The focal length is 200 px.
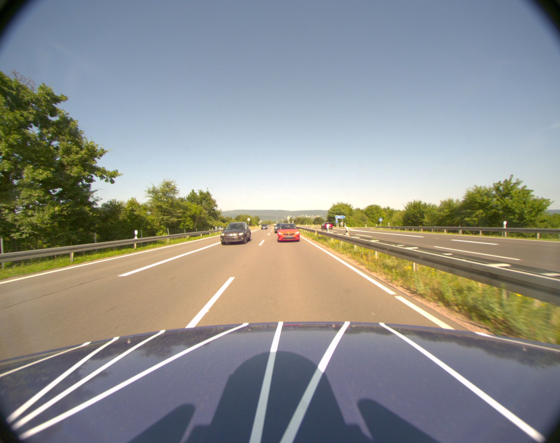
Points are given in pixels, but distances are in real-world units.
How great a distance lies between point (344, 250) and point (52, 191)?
15459 mm

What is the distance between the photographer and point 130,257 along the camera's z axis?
11089mm

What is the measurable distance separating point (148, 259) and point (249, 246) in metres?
5.87

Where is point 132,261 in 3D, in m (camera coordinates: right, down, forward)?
(-7.38, 1.88, 9.76)

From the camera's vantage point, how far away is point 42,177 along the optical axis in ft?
28.5

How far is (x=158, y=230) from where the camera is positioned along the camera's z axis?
2174 cm

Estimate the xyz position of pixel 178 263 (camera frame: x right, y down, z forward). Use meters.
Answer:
(-4.54, 1.77, 8.70)

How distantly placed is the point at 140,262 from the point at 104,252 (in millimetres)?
5254

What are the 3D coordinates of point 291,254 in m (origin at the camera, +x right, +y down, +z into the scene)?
(0.54, 1.51, 9.80)

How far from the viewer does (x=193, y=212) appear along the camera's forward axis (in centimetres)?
2806

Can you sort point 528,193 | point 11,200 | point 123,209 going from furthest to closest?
1. point 528,193
2. point 123,209
3. point 11,200

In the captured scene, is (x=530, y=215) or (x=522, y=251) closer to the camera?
(x=522, y=251)

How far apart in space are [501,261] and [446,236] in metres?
11.5

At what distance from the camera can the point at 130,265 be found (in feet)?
29.0

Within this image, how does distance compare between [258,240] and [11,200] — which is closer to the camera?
[11,200]

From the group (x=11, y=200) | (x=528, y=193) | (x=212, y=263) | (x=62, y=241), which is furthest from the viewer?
(x=528, y=193)

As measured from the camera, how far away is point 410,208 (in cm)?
3827

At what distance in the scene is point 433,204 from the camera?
35.0m

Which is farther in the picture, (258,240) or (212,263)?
(258,240)

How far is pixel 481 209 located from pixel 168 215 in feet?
115

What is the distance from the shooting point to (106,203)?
620 inches

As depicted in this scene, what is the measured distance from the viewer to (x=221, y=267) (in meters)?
7.49

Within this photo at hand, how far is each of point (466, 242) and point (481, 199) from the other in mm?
13813
